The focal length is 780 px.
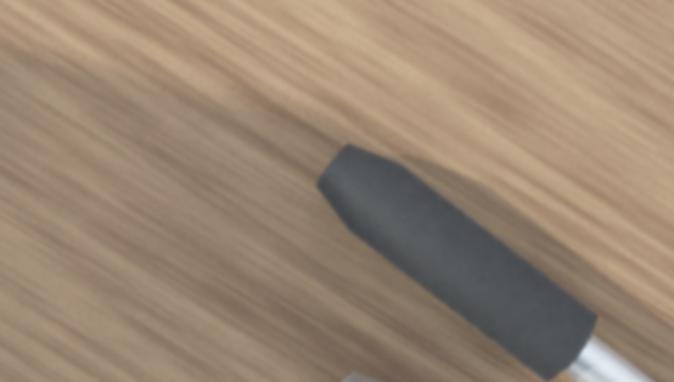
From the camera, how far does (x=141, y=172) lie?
11.5 centimetres

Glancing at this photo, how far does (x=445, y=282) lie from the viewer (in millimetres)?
97

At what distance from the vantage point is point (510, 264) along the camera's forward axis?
0.316 ft

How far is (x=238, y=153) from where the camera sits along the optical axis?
4.43 inches

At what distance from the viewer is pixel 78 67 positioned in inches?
4.58

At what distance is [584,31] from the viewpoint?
0.102 metres

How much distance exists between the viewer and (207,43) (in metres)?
0.113
